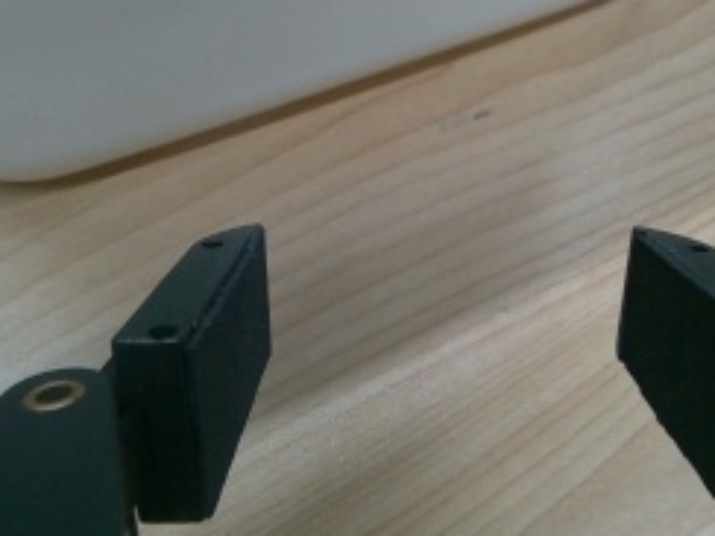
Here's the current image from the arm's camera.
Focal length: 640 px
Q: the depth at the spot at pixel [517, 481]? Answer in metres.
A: That's 0.141 metres.
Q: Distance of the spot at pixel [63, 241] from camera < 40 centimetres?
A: Yes.
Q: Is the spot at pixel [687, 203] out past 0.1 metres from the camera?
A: Yes.
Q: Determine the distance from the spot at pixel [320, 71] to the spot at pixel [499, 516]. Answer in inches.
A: Somewhere around 4.6 inches.
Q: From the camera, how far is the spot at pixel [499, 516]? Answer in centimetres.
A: I'd estimate 13.8 centimetres.
